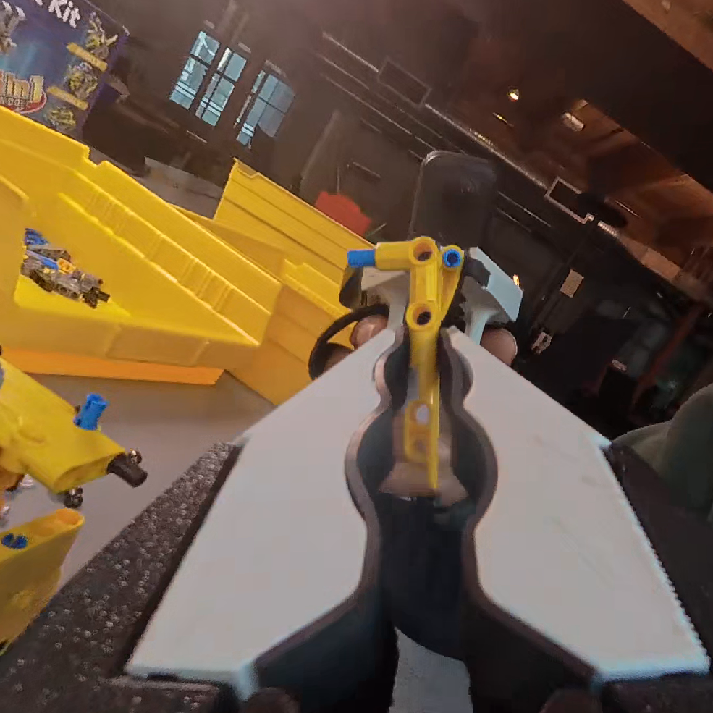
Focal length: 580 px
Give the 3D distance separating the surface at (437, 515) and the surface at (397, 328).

~26.1 cm

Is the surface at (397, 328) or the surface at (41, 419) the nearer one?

The surface at (397, 328)

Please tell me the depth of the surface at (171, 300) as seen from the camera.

~53.9 cm

